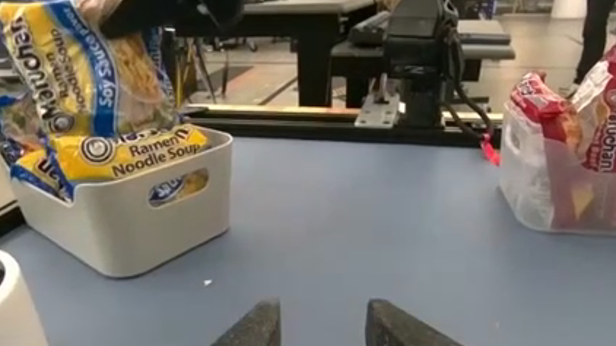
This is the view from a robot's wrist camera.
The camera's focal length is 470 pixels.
The distance separating the packet located at (97, 81) from the fingertips is 32.3 centimetres.
